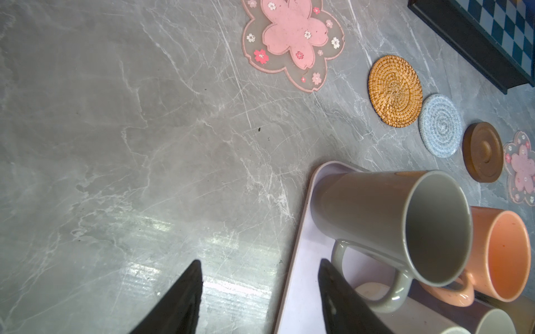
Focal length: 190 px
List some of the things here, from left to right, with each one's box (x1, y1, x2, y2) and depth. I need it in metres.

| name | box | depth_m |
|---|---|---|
| pink flower coaster | [242, 0, 344, 92] | 0.247 |
| light purple tray | [274, 161, 394, 334] | 0.224 |
| gray mug | [311, 170, 473, 313] | 0.182 |
| white mug | [355, 283, 470, 334] | 0.181 |
| woven rattan coaster | [368, 55, 422, 127] | 0.295 |
| light blue woven coaster | [419, 94, 463, 158] | 0.323 |

